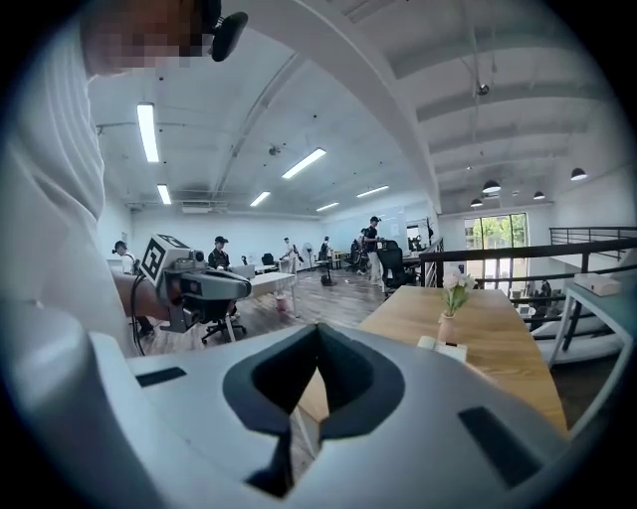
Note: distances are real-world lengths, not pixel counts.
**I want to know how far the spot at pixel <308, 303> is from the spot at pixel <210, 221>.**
4.33 m.

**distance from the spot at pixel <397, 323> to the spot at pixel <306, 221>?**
6.42 m.

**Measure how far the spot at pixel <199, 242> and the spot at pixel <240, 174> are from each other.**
2.59 m.

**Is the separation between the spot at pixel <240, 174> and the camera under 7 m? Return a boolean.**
True

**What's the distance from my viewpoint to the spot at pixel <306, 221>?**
6.75 m.

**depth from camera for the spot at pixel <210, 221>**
4.48 m.

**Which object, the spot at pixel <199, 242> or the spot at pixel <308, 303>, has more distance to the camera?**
The spot at pixel <199, 242>.

